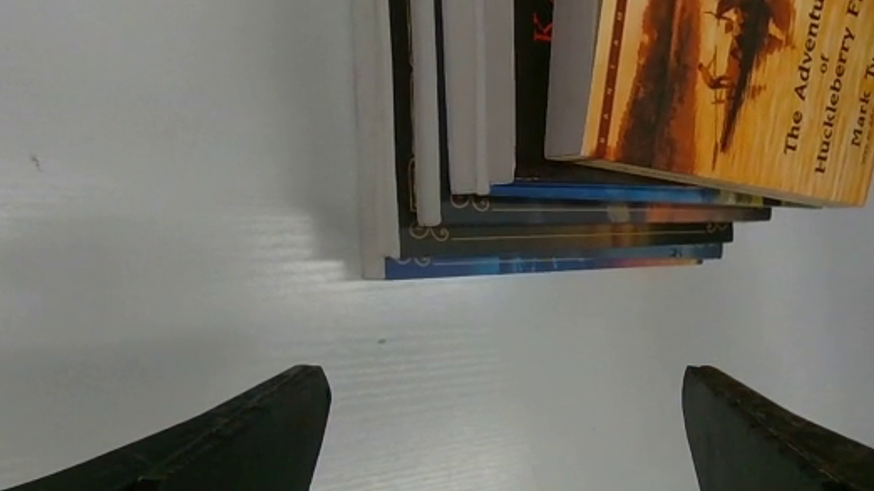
### Forward distance along the approach axis, fingertips to the book at <730, 42> (cm)?
12.8

### how far sideways is the book at <730, 42> from the tool tip
Use cm.
7.5 right

